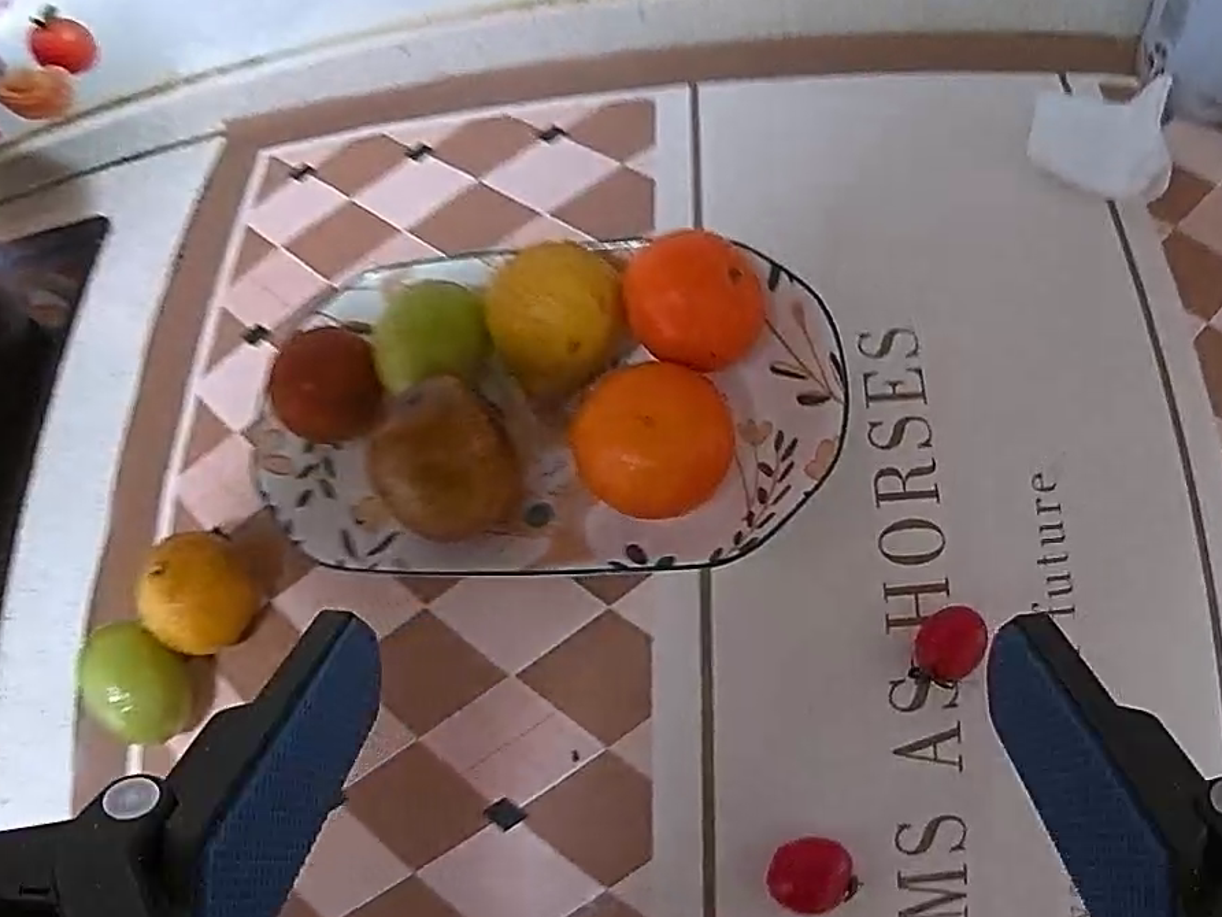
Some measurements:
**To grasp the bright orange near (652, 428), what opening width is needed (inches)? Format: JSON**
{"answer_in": 2.5}

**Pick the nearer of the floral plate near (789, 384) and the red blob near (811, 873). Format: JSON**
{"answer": "red blob"}

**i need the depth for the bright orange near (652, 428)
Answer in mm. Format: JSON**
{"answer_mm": 317}

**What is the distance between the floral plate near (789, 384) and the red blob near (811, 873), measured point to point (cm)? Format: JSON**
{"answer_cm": 20.3}

